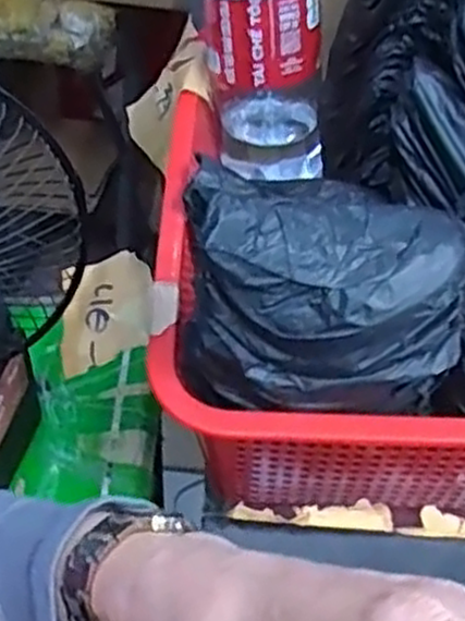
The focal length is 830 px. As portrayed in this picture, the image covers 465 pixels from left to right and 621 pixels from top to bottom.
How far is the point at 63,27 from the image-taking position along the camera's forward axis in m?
1.21

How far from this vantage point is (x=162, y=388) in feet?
1.57

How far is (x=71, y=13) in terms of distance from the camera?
1216 millimetres

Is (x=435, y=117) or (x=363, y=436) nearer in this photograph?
(x=363, y=436)

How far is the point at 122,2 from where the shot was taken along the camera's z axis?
1.28 m

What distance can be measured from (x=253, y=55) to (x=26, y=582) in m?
0.50

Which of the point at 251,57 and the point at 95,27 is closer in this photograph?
the point at 251,57

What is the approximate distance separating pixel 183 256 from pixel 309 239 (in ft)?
0.47

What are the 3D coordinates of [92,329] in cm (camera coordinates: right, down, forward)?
(-9.5, 1.3, 56.0)

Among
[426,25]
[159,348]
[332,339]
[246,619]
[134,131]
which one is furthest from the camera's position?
[134,131]

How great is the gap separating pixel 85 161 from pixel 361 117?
1025 millimetres

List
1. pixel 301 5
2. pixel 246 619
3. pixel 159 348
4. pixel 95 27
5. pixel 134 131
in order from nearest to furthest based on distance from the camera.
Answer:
pixel 246 619, pixel 159 348, pixel 301 5, pixel 134 131, pixel 95 27

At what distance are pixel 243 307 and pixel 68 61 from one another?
91.6 centimetres

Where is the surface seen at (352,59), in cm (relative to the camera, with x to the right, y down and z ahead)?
(9.4, -19.7, 64.7)

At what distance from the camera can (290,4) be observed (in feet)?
2.09

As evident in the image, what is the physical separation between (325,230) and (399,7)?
24.7 cm

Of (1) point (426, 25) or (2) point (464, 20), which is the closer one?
(2) point (464, 20)

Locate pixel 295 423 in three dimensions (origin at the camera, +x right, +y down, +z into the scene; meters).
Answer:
(0.035, 0.063, 0.463)

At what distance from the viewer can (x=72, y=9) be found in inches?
48.60

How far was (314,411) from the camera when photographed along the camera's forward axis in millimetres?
462

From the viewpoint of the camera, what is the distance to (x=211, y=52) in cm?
69.8

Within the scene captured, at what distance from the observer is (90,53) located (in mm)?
1220

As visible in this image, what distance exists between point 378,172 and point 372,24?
0.11 m
